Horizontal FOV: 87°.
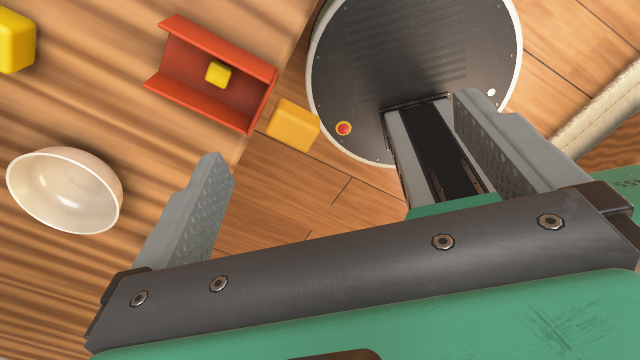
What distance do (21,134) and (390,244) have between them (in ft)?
2.053

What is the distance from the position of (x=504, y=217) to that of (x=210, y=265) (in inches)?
2.67

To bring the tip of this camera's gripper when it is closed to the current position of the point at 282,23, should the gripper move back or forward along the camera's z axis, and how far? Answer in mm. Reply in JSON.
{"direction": "forward", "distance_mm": 241}

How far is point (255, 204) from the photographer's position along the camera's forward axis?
1539 mm

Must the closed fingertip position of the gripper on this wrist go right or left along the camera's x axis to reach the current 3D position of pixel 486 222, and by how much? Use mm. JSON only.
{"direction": "right", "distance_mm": 28}

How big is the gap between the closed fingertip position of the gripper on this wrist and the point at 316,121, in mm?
266

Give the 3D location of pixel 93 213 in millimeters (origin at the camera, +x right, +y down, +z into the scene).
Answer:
(-368, 54, 552)

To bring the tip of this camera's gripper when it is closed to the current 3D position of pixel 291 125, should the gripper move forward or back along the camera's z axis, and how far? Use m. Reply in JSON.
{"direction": "forward", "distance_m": 0.244}

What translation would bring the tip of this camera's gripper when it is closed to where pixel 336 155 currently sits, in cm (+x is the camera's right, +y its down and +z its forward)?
(6.0, -8.1, 121.6)

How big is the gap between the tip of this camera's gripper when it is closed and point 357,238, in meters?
0.092

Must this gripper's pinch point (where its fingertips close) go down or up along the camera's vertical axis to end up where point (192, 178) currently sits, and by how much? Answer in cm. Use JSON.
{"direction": "down", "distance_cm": 1.8}

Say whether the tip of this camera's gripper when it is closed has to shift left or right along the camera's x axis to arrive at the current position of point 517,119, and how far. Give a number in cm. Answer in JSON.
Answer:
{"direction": "right", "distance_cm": 6.2}

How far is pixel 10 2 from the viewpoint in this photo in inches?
15.55

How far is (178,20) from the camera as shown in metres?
0.384

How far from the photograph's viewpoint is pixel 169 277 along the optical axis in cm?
8.4

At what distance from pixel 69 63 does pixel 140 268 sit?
0.460 metres

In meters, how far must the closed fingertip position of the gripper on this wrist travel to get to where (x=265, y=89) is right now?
0.308

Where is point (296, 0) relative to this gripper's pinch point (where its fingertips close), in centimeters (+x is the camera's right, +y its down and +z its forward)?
(-3.4, -18.7, 22.6)

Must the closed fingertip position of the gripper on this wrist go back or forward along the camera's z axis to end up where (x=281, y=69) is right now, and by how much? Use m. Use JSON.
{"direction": "forward", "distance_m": 0.279}

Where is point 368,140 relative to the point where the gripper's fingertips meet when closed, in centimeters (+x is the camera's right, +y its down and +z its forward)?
(14.0, -10.1, 86.6)
